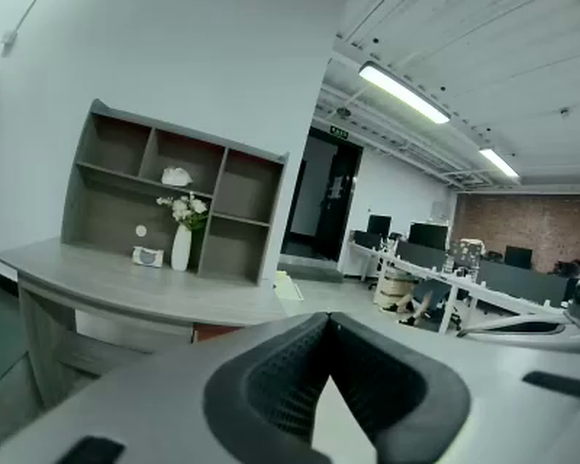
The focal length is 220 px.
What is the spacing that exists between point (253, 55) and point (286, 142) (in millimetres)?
498

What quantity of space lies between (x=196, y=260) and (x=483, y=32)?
263.2 centimetres

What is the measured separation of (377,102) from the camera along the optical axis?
252.8 cm

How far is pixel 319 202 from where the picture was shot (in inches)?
166.65

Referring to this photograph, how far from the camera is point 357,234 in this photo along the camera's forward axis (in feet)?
12.114

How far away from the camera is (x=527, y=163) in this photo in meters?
2.372

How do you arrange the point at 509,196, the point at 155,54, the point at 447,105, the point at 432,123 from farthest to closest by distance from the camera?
the point at 509,196 → the point at 432,123 → the point at 447,105 → the point at 155,54

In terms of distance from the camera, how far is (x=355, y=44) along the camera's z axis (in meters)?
1.702

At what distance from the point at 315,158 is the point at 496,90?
3203 mm

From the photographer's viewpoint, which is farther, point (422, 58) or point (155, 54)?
point (422, 58)

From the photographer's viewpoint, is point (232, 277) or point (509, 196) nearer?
point (232, 277)

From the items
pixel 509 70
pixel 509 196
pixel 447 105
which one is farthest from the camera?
pixel 509 196

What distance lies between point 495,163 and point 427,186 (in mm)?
1876

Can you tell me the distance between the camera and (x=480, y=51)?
1108mm

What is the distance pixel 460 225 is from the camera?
4376mm

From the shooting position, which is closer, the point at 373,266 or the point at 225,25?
the point at 225,25

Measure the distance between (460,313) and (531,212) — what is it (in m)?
2.715

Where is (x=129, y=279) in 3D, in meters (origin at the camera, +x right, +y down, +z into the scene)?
(-0.556, 0.169, 0.693)

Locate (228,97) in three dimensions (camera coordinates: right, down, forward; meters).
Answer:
(-0.312, -0.625, 0.929)

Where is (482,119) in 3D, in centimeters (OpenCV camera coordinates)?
(253.7, -149.3, 200.6)

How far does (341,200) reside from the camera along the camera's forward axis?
13.140ft

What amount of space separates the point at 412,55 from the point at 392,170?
272.6cm

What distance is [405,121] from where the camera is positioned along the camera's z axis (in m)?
2.753
